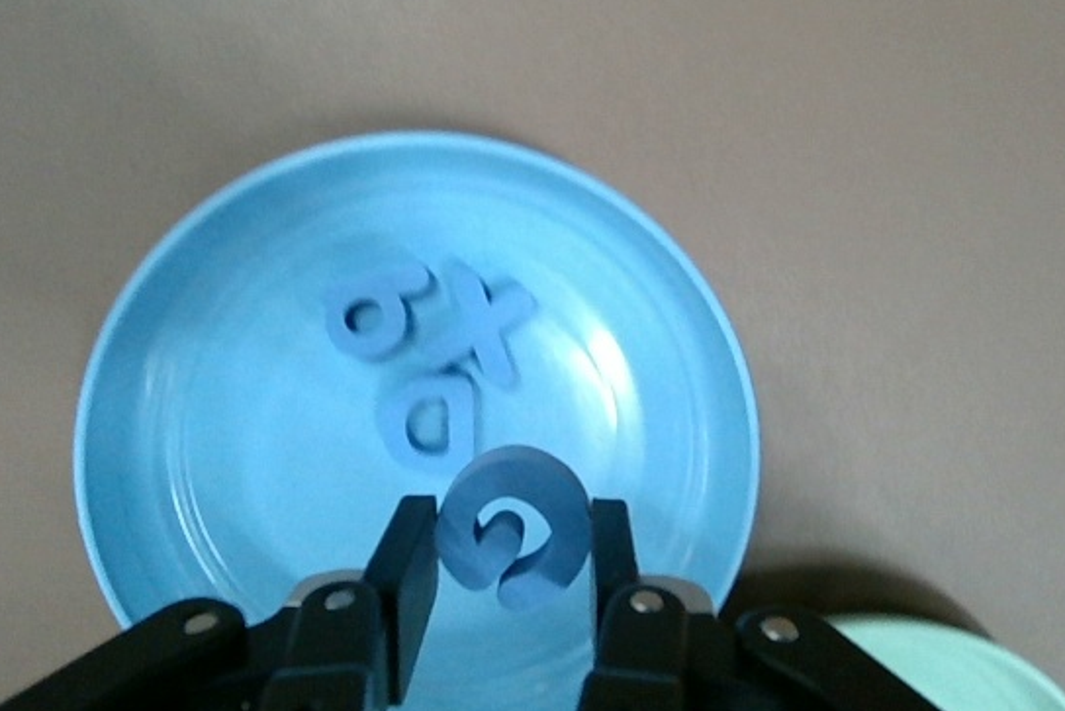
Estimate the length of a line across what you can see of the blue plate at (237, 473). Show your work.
Real size ≈ 18.5 cm
Edges: (82, 387), (743, 359)
Apparent size = √((743 - 82)² + (387 - 359)²) = 662 px
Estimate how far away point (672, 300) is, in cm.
22.9
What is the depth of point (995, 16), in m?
0.244
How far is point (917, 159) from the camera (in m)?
0.248
